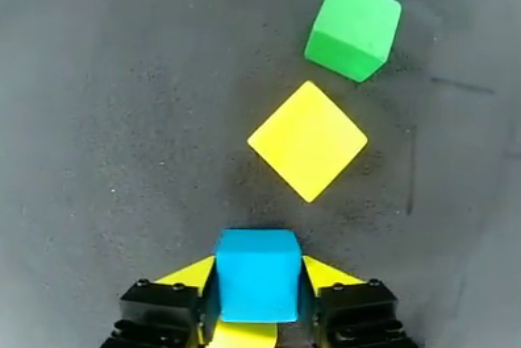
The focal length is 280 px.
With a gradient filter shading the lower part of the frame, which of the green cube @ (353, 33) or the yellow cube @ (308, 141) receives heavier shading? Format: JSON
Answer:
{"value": "the yellow cube"}
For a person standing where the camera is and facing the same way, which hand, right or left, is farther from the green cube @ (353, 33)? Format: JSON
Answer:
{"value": "left"}
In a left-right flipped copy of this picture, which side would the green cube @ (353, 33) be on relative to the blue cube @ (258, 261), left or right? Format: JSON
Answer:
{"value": "left"}
